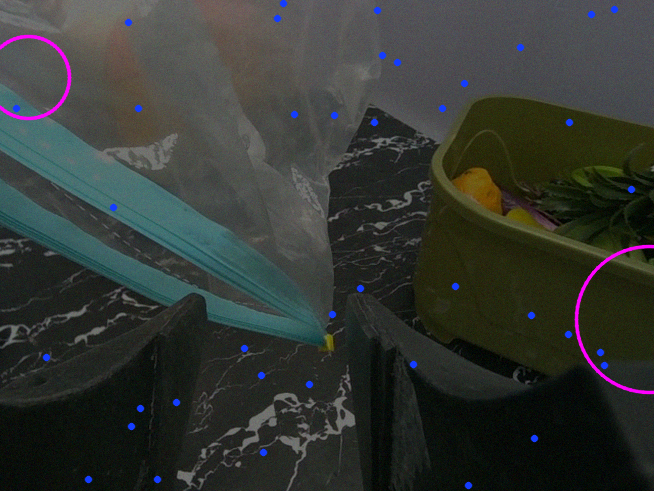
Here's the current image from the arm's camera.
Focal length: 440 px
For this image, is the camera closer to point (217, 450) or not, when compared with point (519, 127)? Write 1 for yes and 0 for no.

1

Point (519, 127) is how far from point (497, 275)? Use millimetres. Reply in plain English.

approx 256 millimeters

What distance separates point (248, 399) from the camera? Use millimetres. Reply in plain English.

That's 376 millimeters.

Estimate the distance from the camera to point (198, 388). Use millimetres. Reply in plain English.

It's about 378 millimeters away.

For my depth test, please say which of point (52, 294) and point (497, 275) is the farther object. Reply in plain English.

Looks like point (52, 294).

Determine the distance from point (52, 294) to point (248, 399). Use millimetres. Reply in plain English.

239 millimeters or so.

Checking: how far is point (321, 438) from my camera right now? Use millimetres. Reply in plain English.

358 millimeters.

